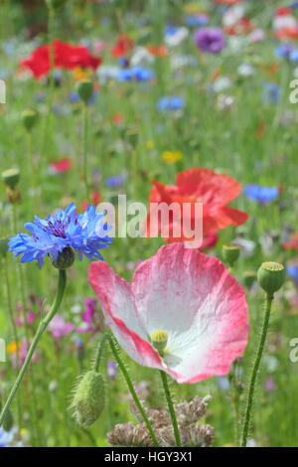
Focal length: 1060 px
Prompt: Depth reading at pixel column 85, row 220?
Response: about 430 millimeters

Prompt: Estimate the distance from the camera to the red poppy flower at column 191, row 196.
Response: about 606 millimeters

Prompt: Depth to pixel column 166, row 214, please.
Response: about 558 millimeters

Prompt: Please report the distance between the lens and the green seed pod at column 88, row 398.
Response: about 424 millimeters

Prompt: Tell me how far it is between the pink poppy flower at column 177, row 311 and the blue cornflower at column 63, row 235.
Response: about 60 millimeters

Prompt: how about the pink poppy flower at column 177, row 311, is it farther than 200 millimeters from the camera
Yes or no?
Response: yes

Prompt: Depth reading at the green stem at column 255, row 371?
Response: about 428 millimeters

